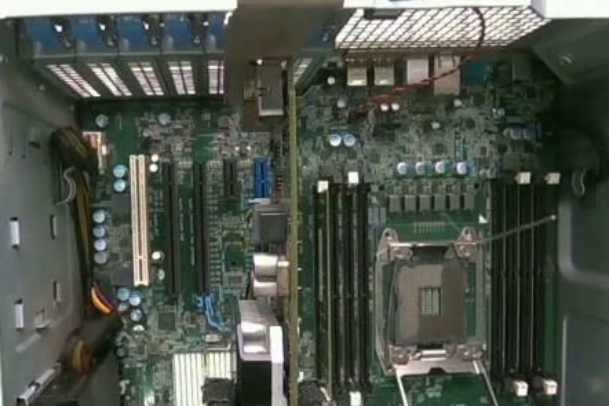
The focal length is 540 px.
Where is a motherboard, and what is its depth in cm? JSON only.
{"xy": [412, 167], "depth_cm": 37.1}
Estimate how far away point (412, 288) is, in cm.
37.4
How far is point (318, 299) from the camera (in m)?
0.372
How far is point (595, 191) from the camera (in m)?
0.344
